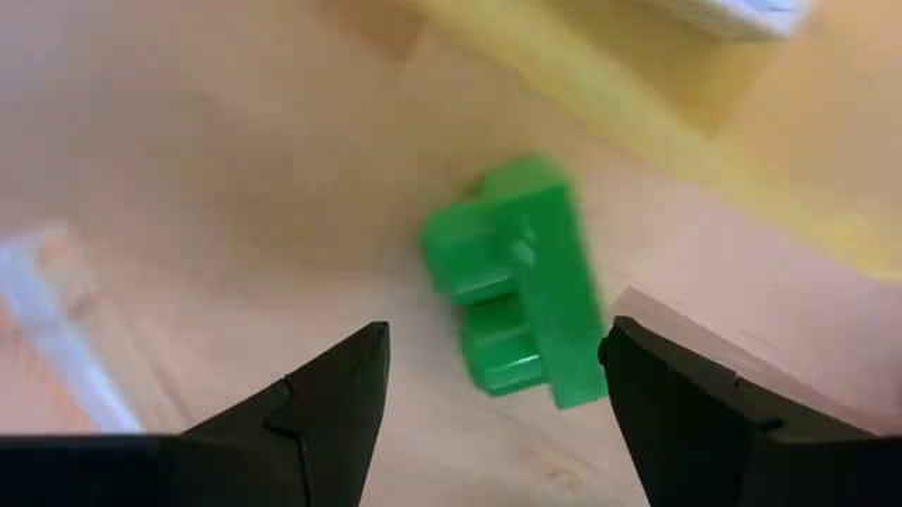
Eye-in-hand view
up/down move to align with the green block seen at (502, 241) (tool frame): up by 0.021 metres
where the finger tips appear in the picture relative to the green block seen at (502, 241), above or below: below
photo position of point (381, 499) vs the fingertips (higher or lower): lower
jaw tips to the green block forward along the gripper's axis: 0.010 metres
